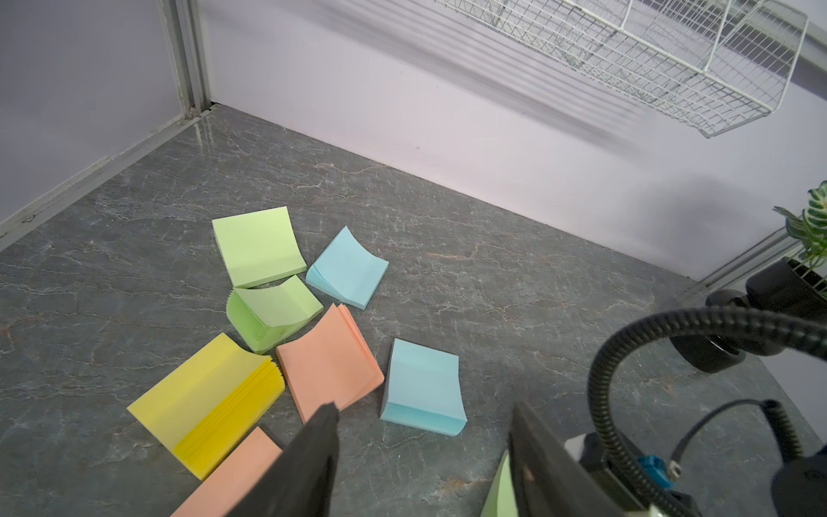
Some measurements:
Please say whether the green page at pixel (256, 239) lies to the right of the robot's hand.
no
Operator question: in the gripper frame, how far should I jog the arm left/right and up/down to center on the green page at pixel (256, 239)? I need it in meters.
left: 0.184, down: 0.048
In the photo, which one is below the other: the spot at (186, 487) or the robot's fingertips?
the spot at (186, 487)
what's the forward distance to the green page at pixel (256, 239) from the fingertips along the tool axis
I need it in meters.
0.243
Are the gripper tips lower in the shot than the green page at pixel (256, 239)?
yes
